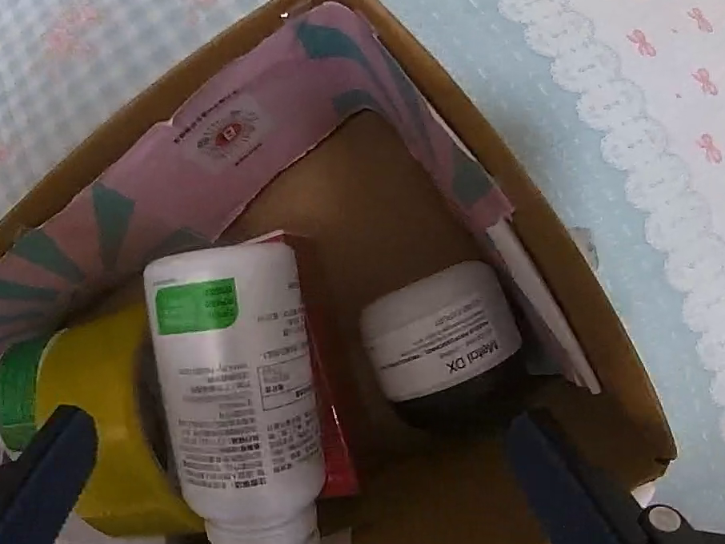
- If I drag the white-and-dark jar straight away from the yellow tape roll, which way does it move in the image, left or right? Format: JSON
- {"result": "right"}
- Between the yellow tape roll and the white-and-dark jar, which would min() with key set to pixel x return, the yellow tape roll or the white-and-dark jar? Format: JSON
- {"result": "the yellow tape roll"}
